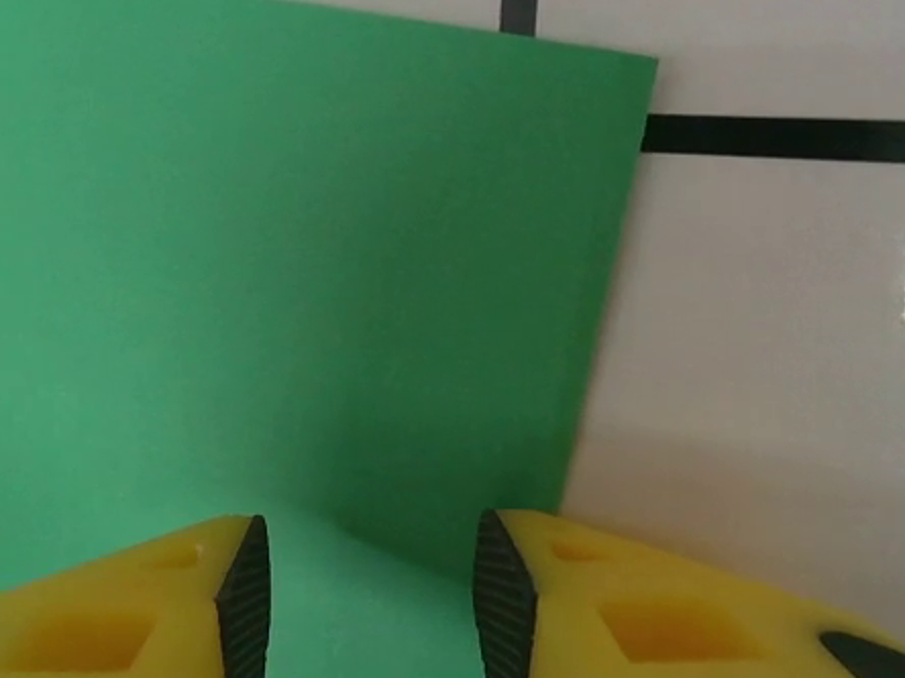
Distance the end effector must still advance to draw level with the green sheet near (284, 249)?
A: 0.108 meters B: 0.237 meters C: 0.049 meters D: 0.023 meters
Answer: D: 0.023 meters
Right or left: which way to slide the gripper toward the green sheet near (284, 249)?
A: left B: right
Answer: A: left
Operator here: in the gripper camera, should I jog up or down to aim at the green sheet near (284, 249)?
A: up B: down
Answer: A: up
